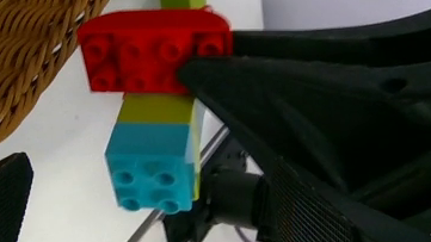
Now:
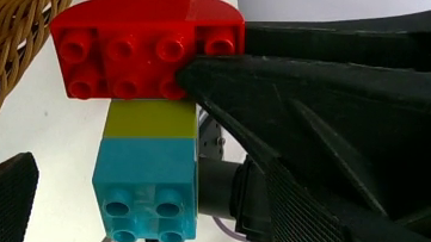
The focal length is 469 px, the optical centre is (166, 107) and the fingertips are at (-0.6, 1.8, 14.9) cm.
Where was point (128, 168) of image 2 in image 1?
[134, 146]
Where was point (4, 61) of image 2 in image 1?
[41, 61]
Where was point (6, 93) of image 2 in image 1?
[42, 89]
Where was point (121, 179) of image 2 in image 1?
[128, 154]
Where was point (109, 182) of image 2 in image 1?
[118, 156]
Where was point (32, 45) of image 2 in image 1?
[66, 49]
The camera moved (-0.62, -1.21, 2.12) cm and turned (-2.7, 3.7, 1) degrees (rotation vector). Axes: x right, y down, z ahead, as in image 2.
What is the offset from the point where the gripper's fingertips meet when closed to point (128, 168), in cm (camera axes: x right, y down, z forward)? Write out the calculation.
Same point in image 1: (134, 146)
Lens distortion: small
Without the rotation = (134, 146) rotated by (2.7, -3.7, -1) degrees = (104, 125)
Shift in y = 125 - 168 = -43 px
Pixels from centre = 125 - 107 = 18 px
Depth = (focal length · move down - pixels from centre · move ahead) / shift = (469 · (-1.21) - 18 · 2.12) / (-43) = (-567.49 - 38.16) / (-43) = -605.65 / (-43) = 14.1 cm
Right of the camera = (x - centre x) · depth / focal length = (128 - 166) · 14.1 / 469 = -1.1 cm
Down from the camera = (y - centre y) · depth / focal length = (168 - 107) · 14.1 / 469 = 1.8 cm
From the fingertips = (right, down, depth) - fingertips = (-1.1, 1.8, 14.1) - (-0.6, 1.8, 14.9) = (-0.5, 0.0, -0.8) cm
If I closed now, would that point be between the fingertips? yes
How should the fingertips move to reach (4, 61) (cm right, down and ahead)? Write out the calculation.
Same point in image 1: (41, 61)
Lens distortion: small
Without the rotation = (41, 61) rotated by (2.7, -3.7, -1) degrees = (6, 40)
Shift in y = 40 - 61 = -21 px
Pixels from centre = 40 - 107 = -67 px
Depth = (focal length · move down - pixels from centre · move ahead) / shift = (469 · (-1.21) - (-67) · 2.12) / (-21) = (-567.49 - (-142.04)) / (-21) = -425.45 / (-21) = 20.3 cm
Right of the camera = (x - centre x) · depth / focal length = (4 - 166) · 20.3 / 469 = -7.0 cm
Down from the camera = (y - centre y) · depth / focal length = (61 - 107) · 20.3 / 469 = -2.0 cm
From the fingertips = (right, down, depth) - fingertips = (-7.0, -2.0, 20.3) - (-0.6, 1.8, 14.9) = (-6.4, -3.8, 5.4) cm
If I closed now, would that point be between the fingertips? no
